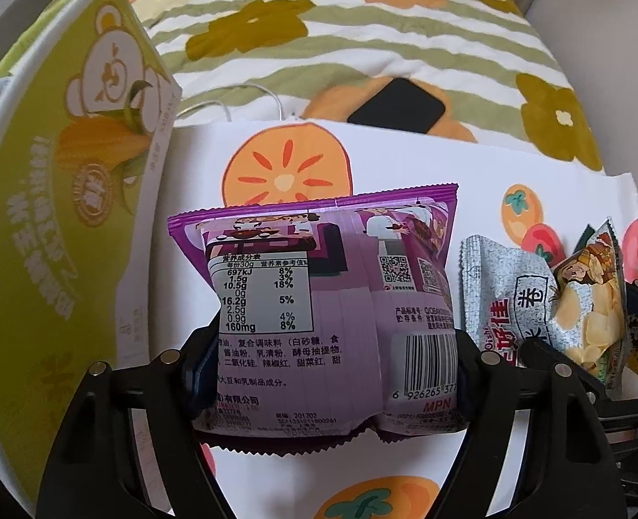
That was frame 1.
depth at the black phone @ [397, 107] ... 14.8 inches.
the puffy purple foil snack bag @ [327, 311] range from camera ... 2.9 inches.
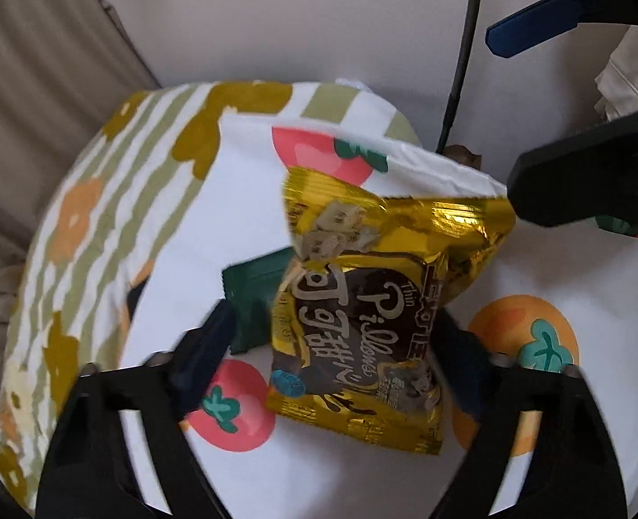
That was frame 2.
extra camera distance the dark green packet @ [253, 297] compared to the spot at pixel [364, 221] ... 1.8 inches.
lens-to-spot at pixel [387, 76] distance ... 21.5 inches.
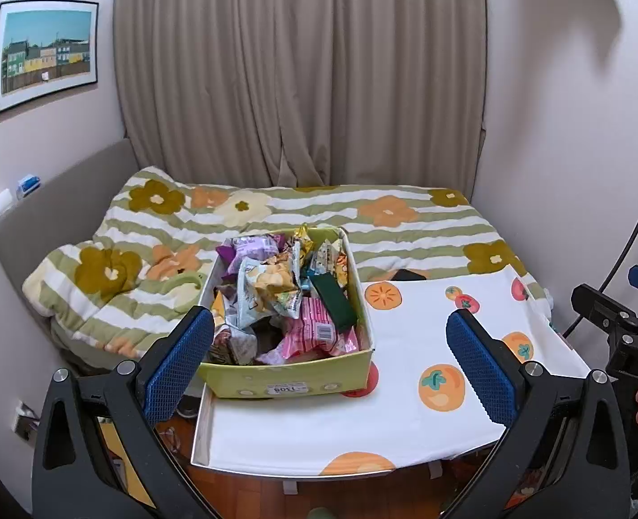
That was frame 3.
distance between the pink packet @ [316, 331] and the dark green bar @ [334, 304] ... 1.9 inches.
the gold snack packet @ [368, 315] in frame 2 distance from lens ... 2.8 inches.
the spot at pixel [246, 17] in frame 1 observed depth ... 16.3 inches.
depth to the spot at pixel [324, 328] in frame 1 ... 2.8 inches.
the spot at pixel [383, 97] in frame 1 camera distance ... 14.9 inches.
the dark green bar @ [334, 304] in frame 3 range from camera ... 15.7 inches.
